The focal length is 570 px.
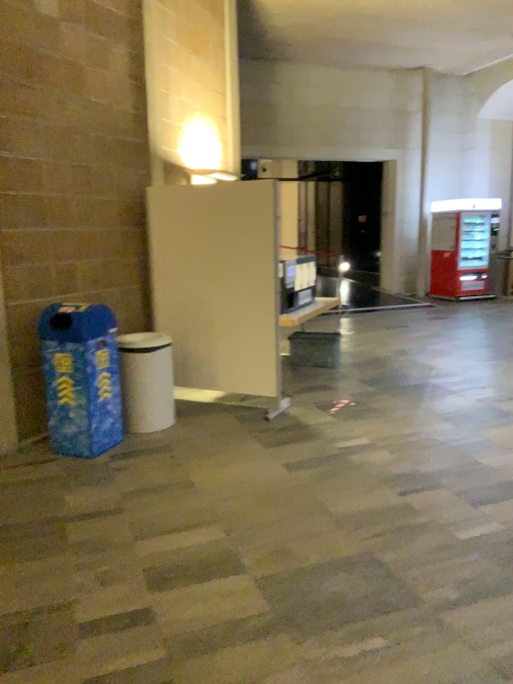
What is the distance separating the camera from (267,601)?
2.41m

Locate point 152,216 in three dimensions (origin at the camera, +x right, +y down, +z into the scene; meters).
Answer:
(-0.89, -1.02, 4.93)

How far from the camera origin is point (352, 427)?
176 inches

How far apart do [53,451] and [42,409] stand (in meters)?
0.31

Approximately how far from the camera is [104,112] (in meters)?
4.64

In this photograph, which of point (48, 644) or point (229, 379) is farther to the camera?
point (229, 379)

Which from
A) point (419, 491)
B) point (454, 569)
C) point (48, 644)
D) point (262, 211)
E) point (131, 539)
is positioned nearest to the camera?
point (48, 644)

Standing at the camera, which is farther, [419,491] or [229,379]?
[229,379]

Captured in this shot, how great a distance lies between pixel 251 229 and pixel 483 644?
3370 millimetres

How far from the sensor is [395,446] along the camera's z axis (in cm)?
407

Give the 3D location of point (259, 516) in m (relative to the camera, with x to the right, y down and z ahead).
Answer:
(0.02, 0.99, 3.14)

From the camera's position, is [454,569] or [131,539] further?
[131,539]

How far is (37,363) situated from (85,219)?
125 centimetres

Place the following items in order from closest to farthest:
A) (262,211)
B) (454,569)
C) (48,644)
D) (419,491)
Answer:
(48,644), (454,569), (419,491), (262,211)

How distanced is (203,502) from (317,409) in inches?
73.4

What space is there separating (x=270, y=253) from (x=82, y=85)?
1.94 meters

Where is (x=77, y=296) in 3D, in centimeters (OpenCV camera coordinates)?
(-142, -30, 455)

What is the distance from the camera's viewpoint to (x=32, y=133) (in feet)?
13.3

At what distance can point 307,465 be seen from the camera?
3.79 m

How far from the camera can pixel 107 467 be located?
12.6 ft

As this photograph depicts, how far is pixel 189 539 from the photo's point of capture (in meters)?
2.90

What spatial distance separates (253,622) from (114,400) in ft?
7.27

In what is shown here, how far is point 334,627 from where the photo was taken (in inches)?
87.9
